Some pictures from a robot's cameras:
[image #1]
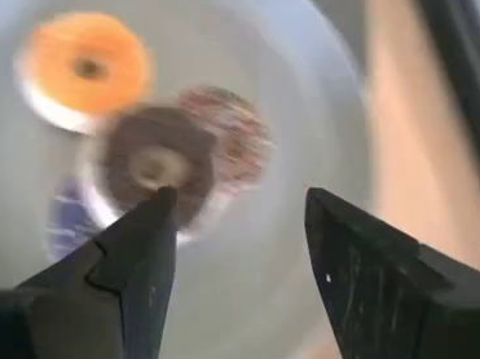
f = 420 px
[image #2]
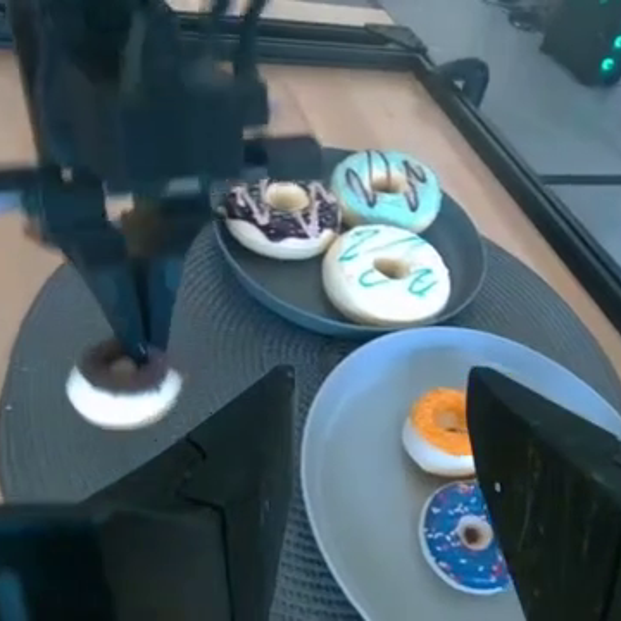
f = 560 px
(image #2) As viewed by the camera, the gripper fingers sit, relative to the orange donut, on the left.
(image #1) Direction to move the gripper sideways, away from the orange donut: right.
